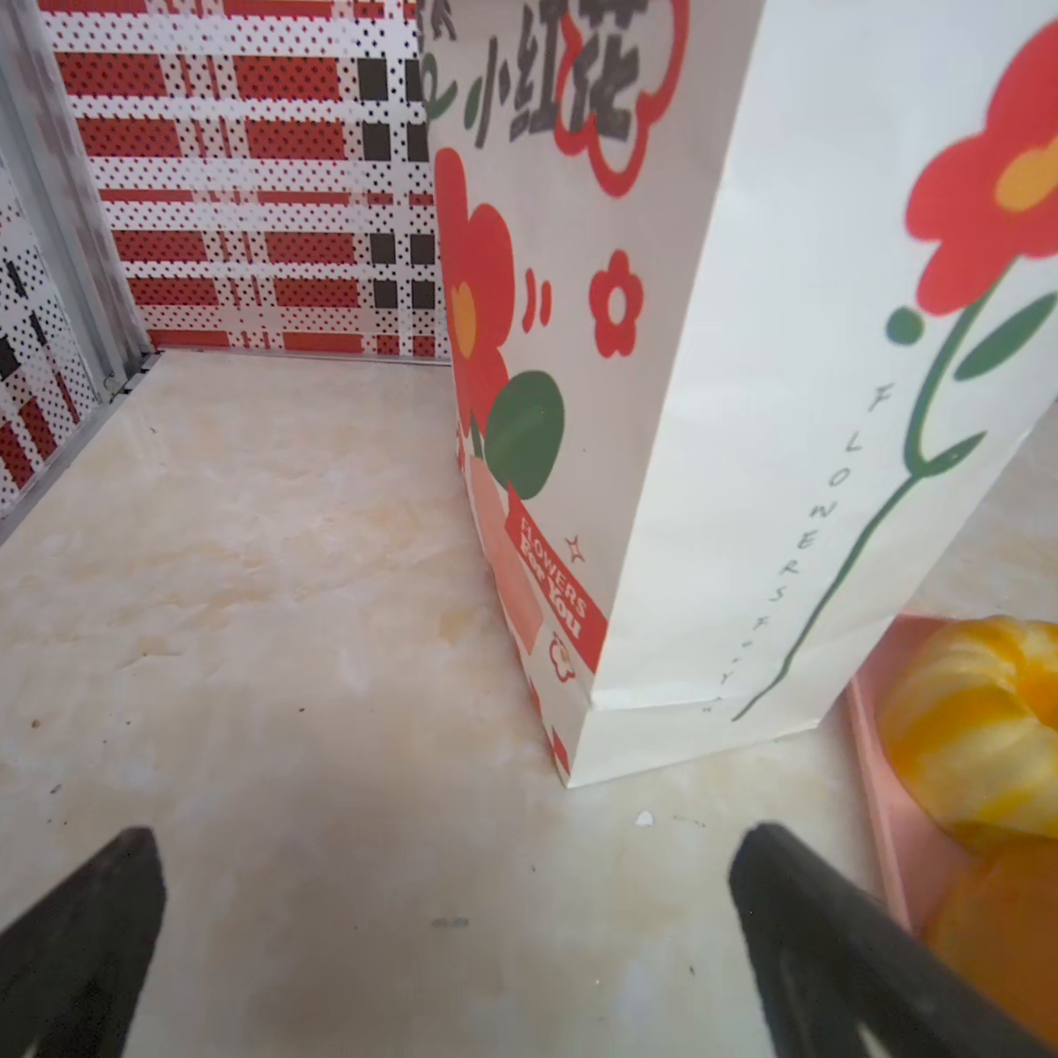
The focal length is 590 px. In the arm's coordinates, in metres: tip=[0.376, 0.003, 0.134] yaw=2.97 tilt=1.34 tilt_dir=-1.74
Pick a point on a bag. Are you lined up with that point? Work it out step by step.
Bag: at (739, 411)
Going straight down, the gripper lands at: (449, 1053)
Gap right in the image ≈ 0.060 m
Gap up in the image ≈ 0.065 m
Image right, in the arm's axes = (cos(yaw), sin(yaw)) = (cos(2.97), sin(2.97)) = (-0.985, 0.171)
Image up, in the arm's axes = (-sin(yaw), cos(yaw)) = (-0.171, -0.985)
Move = gap right × image right + gap up × image up = 0.060 × (-0.985, 0.171) + 0.065 × (-0.171, -0.985) = (-0.070, -0.054) m
New position = tip + move = (0.376, 0.003) + (-0.070, -0.054) = (0.306, -0.051) m
Length of the move = √((-0.070)² + (-0.054)²) = 0.088 m
Lined up (within 0.02 m)? 0.088 ≥ 0.02, so no
